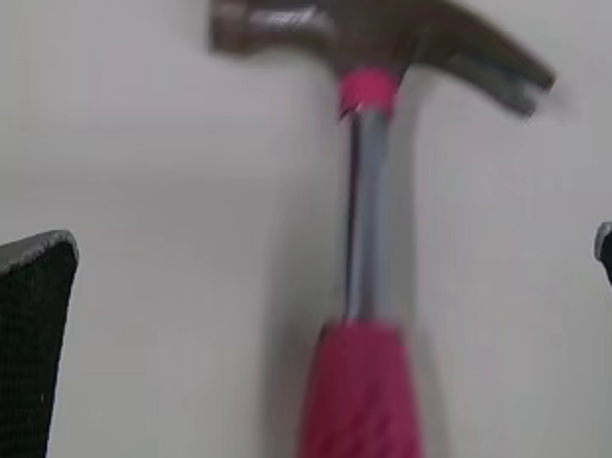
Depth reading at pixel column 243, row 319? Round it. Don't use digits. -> fifteen centimetres
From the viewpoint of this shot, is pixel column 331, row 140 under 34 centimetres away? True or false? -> true
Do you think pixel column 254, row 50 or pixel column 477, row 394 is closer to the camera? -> pixel column 477, row 394
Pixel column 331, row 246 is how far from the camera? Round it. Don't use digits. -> fifteen centimetres
